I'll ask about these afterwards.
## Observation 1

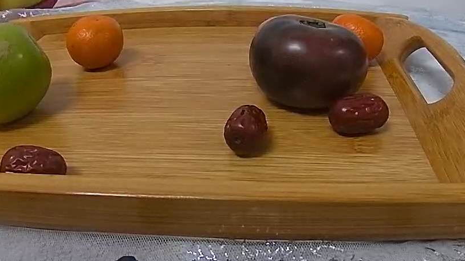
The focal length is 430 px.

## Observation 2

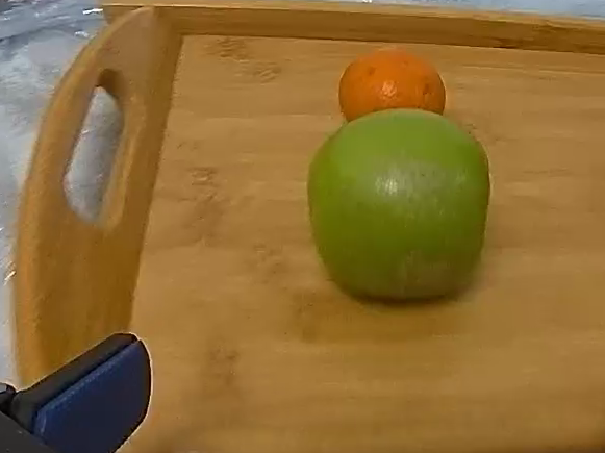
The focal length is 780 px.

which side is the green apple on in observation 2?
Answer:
Right
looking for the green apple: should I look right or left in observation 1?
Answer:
Left
